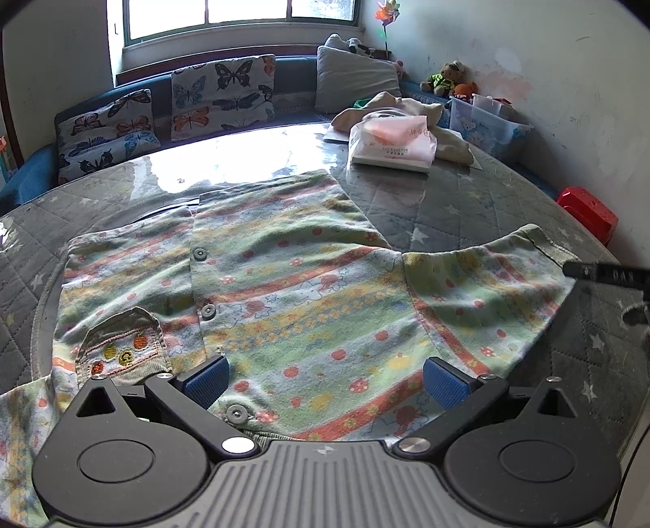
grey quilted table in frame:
Yes.
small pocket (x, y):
[121, 345]
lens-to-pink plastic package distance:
38.7 cm.
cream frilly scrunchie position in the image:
Not in this picture.
